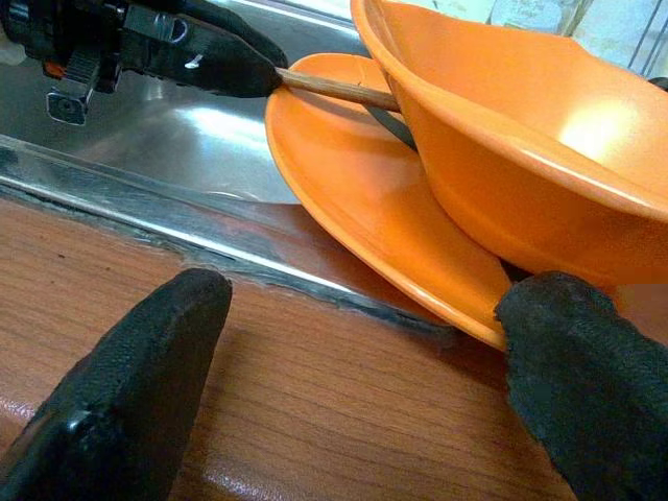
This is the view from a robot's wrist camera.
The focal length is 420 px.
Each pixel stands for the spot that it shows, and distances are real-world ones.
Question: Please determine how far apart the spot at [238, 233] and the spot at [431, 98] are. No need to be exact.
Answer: My estimate is 74 mm.

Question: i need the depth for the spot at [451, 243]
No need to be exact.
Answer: The depth is 148 mm.

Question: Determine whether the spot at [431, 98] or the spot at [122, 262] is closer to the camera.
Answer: It looks like the spot at [431, 98] is nearer.

